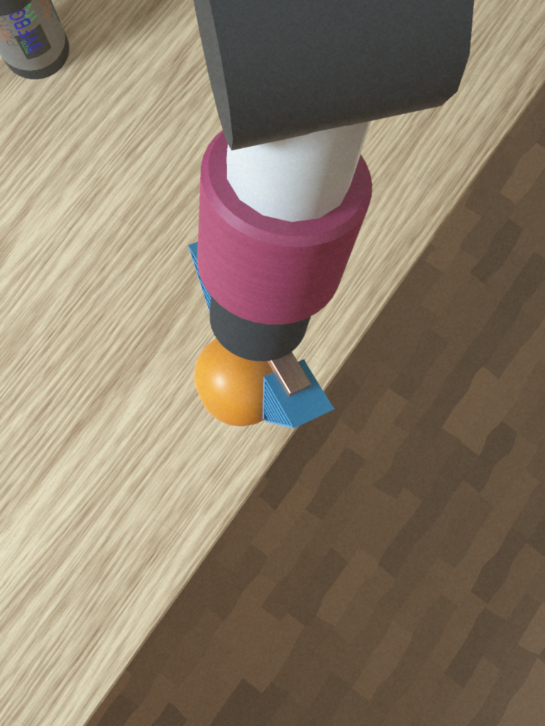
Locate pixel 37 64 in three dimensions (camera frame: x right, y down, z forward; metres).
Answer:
(-0.211, -0.268, 0.599)

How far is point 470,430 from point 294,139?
1363 millimetres

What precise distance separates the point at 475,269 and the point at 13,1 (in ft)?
4.033

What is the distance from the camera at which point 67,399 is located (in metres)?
0.584

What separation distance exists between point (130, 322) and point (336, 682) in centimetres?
112.0

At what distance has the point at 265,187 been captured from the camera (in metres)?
0.251

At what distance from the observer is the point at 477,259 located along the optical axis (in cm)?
155.1

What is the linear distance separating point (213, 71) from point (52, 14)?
0.442 m

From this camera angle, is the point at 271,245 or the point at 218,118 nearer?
the point at 271,245

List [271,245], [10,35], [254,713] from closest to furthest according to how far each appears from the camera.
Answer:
[271,245]
[10,35]
[254,713]

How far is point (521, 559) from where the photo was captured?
4.807 feet

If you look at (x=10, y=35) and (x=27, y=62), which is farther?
(x=27, y=62)

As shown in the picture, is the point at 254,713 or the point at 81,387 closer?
the point at 81,387

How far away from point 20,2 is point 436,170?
37.9 centimetres

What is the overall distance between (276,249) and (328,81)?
80mm

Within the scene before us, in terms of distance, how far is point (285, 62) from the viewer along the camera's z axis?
0.618 ft

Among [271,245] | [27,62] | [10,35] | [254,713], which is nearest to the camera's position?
[271,245]

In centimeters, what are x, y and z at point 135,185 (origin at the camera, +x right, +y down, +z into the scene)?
(-12.6, -16.3, 61.2)

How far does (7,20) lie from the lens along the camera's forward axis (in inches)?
21.15

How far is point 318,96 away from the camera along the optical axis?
199 millimetres

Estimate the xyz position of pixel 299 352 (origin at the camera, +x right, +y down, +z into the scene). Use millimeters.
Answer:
(24, -9, 597)

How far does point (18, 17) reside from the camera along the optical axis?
0.538 metres

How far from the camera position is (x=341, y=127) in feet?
0.736
